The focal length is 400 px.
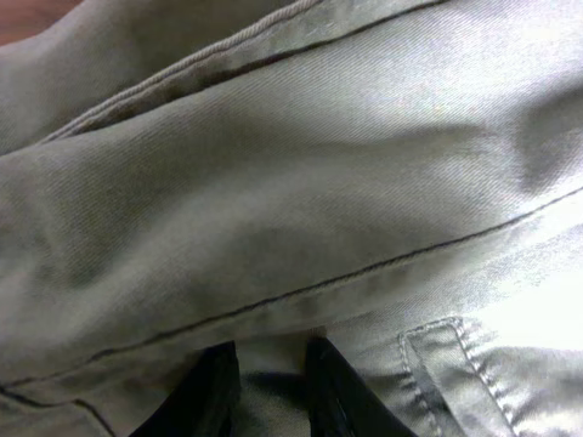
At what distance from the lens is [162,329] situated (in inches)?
3.20

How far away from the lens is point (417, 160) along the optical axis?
0.09 m

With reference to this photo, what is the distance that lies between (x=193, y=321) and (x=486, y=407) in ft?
0.25

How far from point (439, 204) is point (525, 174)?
2.2 cm

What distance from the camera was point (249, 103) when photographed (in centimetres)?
8.5

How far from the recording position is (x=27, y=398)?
0.08m

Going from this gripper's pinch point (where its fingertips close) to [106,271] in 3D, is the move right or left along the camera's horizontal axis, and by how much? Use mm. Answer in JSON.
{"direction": "left", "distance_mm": 34}

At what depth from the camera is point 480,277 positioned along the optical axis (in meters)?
0.10

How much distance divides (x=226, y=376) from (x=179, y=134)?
52 millimetres

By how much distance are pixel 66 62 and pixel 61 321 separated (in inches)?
2.30

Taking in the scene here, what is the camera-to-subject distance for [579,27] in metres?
0.10

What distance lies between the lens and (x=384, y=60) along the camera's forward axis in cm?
8.8

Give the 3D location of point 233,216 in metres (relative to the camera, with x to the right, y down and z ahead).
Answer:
(-0.012, 0.000, 0.083)

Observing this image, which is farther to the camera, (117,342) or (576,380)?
(576,380)

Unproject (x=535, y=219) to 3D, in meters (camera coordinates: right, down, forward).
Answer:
(0.055, 0.000, 0.092)

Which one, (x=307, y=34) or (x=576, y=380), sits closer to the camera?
(x=307, y=34)

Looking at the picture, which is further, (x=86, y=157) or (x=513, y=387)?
(x=513, y=387)

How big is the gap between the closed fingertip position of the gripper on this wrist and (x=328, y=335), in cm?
1.6

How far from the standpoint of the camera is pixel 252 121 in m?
0.09

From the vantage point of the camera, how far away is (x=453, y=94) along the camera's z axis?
9.2 centimetres

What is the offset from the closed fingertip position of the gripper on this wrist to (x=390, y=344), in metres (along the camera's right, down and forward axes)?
(0.030, -0.003, 0.003)

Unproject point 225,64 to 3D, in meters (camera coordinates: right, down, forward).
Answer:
(-0.015, -0.034, 0.086)

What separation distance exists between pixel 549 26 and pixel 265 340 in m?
0.10

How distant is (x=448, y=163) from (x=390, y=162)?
1.3 cm
